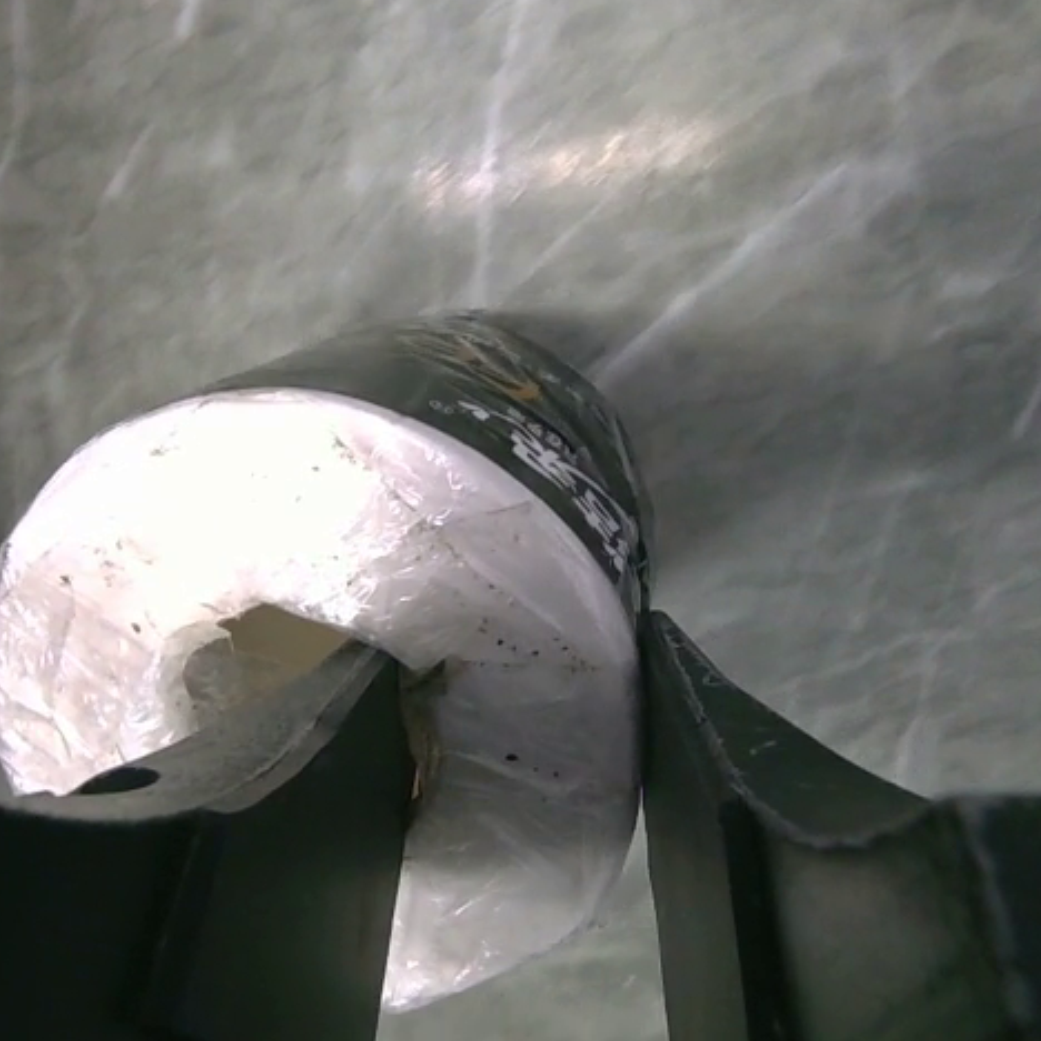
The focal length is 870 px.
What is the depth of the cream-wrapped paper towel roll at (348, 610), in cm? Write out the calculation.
Actual size ≈ 8.7 cm
Edge pixels: (78, 451), (636, 779)
Apparent size = √((636 - 78)² + (779 - 451)²) = 647 px
Distance = focal length · actual size / apparent size = 870 · 8.7 / 647 = 11.7 cm
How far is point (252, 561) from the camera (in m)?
0.114
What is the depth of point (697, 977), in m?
0.072
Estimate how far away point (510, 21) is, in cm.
18.7
